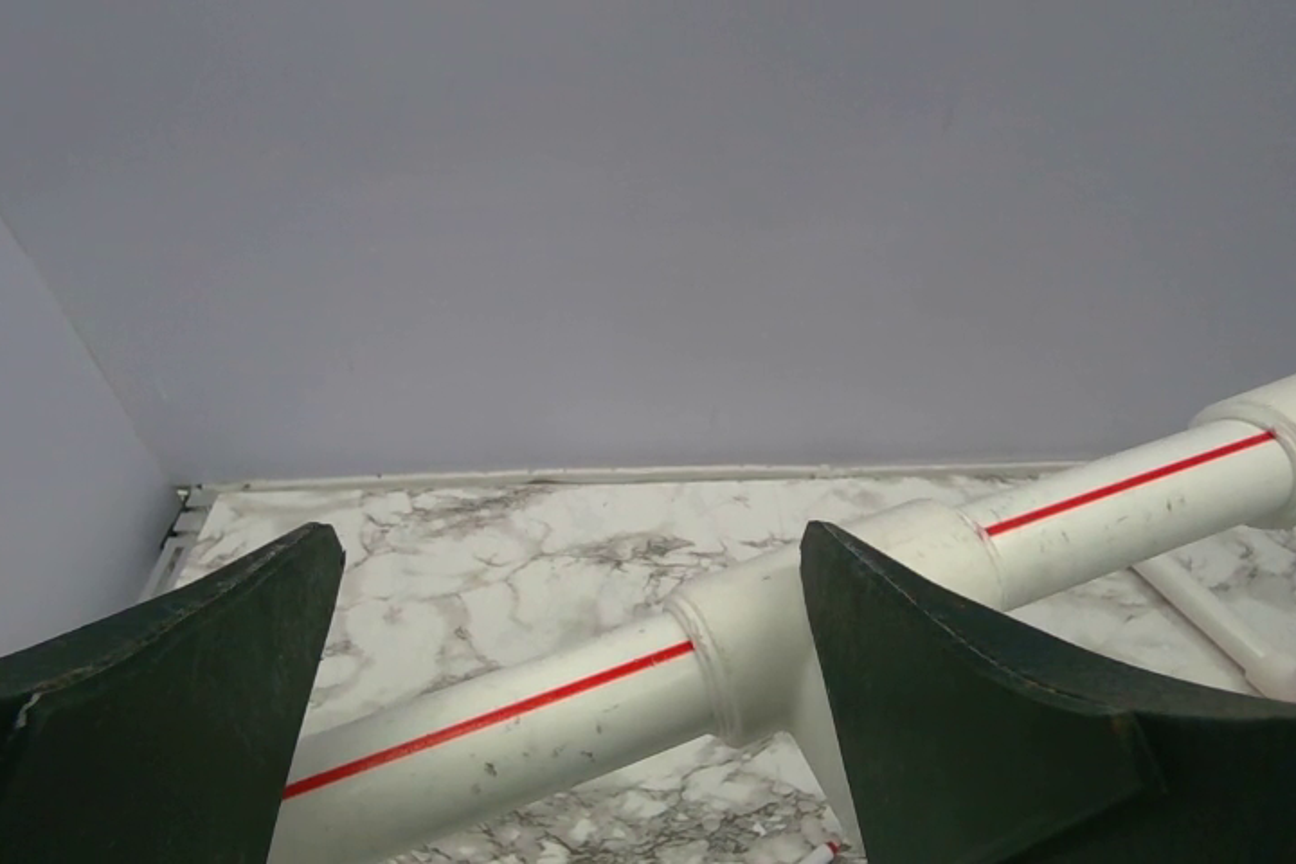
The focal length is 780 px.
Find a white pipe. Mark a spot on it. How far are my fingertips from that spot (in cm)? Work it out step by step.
Where the fingertips would meet: at (568, 539), depth ≈ 14.9 cm
White pipe: at (438, 764), depth ≈ 13.0 cm
Forward = object depth - fingertip depth = 13.0 - 14.9 = -1.9 cm
Right of the fingertips ≈ -2.1 cm
Down from the fingertips ≈ 3.5 cm
Total distance = √(forward² + right² + down²) = √((-1.9)² + (-2.1)² + 3.5²) = 4.5 cm
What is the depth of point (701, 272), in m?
0.576
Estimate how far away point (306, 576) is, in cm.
13.1
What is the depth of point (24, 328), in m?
0.562
